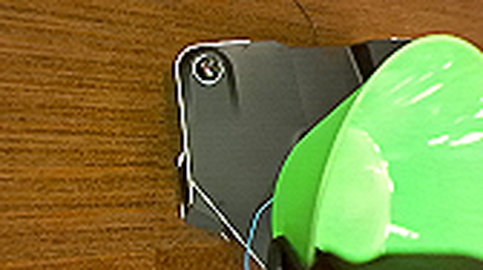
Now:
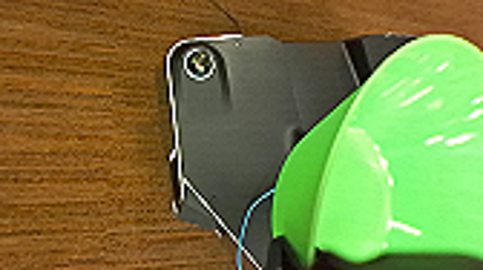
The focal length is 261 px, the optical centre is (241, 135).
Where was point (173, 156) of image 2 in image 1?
[182, 159]
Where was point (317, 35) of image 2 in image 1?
[322, 39]
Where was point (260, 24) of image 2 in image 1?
[265, 28]
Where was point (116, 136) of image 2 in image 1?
[124, 139]
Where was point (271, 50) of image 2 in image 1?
[278, 55]
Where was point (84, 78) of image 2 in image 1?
[93, 82]
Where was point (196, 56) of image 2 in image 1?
[205, 61]
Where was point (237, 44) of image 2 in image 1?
[245, 50]
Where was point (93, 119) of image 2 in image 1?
[101, 122]
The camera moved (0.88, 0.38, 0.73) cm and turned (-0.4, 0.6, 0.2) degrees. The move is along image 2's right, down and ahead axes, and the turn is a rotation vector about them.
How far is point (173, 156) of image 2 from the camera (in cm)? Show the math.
Match in image 1: (182, 159)
Lens distortion: small
Corrected for the turn = (182, 159) rotated by (0.4, -0.6, -0.2) degrees = (179, 157)
Parallax in x = 179 - 173 = 6 px, too small to triangulate
Depth ~ 44.3 cm
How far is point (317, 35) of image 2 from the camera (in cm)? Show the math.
Match in image 1: (322, 39)
Lens distortion: small
Corrected for the turn = (322, 39) rotated by (0.4, -0.6, -0.2) degrees = (319, 37)
Parallax in x = 319 - 317 = 2 px, too small to triangulate
Depth ~ 88.4 cm
